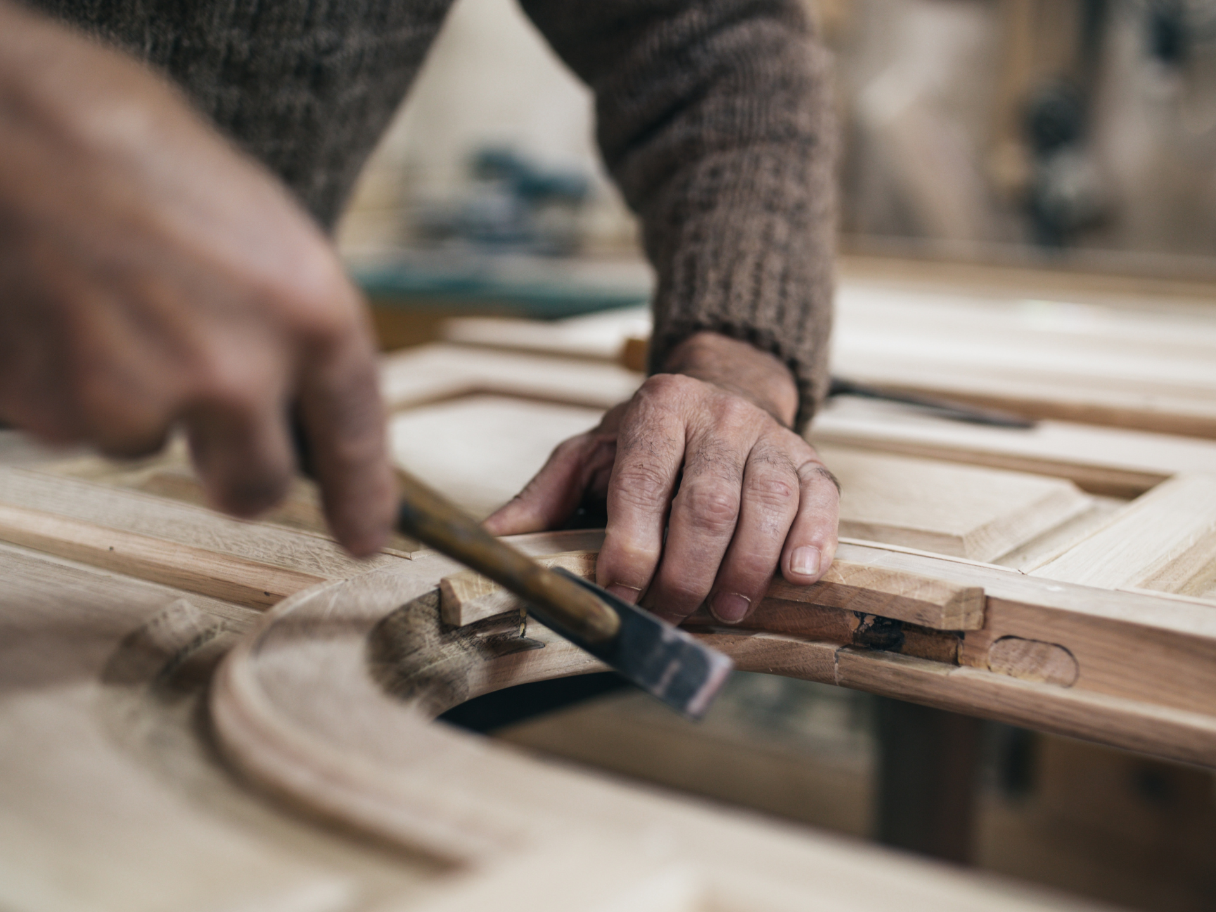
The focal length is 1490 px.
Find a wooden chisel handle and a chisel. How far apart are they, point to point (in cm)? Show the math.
Wooden chisel handle: at (488, 555), depth: about 54.1 cm
Chisel: at (574, 607), depth: about 56.1 cm
Gap across the image: about 3.6 cm
Depth gap = 56.1 - 54.1 = 2.0 cm
Total distance = sqrt(gap across the image^2 + depth gap^2) = sqrt(3.6^2 + 2.0^2) = 4.1 cm
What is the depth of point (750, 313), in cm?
79.2
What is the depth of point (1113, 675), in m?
0.568
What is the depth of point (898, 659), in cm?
61.1
